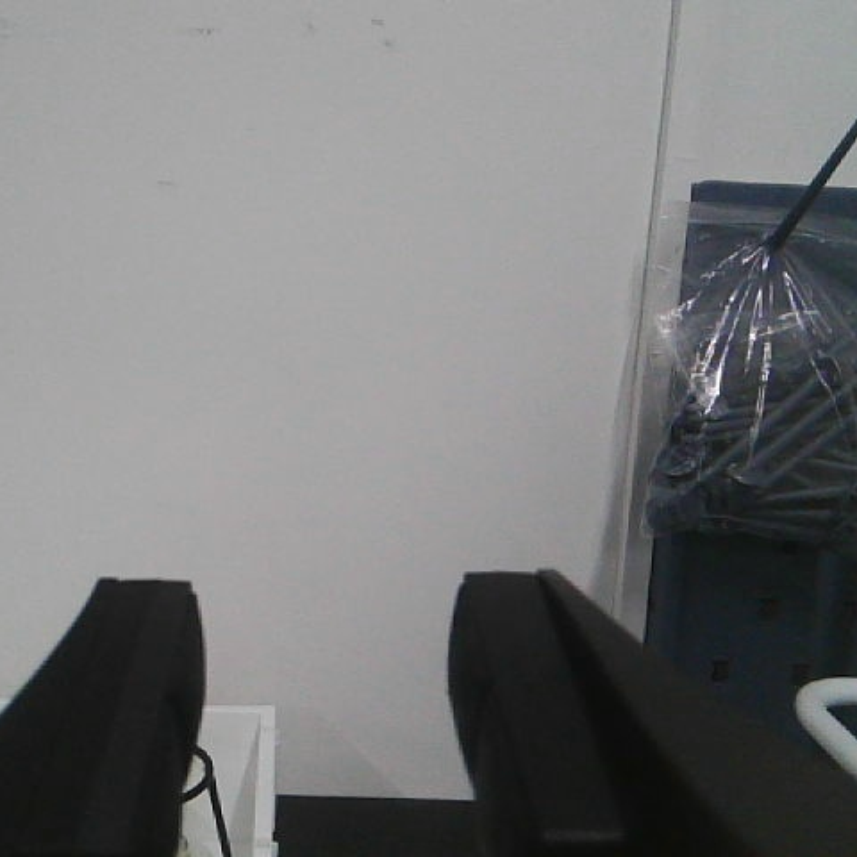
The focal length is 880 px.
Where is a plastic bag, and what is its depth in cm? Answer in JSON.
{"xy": [775, 331], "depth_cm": 68.9}
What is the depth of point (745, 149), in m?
0.723
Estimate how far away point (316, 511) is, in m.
0.758
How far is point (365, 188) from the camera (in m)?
0.726
